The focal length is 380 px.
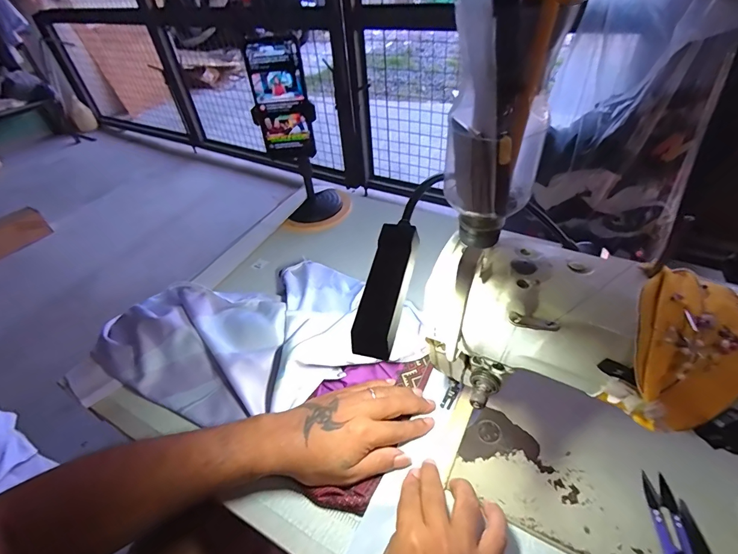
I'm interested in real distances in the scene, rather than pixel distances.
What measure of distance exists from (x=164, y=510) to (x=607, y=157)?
1.42 m

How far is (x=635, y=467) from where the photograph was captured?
36.1cm

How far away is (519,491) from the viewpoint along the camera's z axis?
1.162 feet

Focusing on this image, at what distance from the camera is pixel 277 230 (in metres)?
0.67

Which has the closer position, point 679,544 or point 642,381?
point 642,381

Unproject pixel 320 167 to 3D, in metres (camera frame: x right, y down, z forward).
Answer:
(-0.273, -0.620, 2.119)

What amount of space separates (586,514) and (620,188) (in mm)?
1233

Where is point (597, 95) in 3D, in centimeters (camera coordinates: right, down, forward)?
(77.4, -61.5, 127.3)

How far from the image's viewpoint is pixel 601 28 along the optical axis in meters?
1.18

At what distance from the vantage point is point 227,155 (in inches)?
97.72

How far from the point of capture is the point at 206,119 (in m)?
2.50

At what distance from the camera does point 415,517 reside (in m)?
0.30

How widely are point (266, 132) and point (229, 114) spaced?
2108 millimetres

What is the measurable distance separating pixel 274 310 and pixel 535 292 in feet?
1.10

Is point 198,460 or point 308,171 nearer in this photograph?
point 198,460

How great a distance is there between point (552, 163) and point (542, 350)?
126.5 centimetres

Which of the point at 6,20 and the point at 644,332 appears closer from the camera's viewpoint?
the point at 644,332

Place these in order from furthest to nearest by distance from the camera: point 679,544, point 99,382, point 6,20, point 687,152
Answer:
point 6,20 → point 687,152 → point 99,382 → point 679,544

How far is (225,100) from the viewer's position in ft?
7.74

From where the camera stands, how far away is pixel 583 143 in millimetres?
1234

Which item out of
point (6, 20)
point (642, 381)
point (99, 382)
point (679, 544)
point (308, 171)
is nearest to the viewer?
point (642, 381)

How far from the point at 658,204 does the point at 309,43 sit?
1.52 meters

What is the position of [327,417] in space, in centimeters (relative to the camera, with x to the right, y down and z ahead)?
(-4.1, 13.6, 36.4)
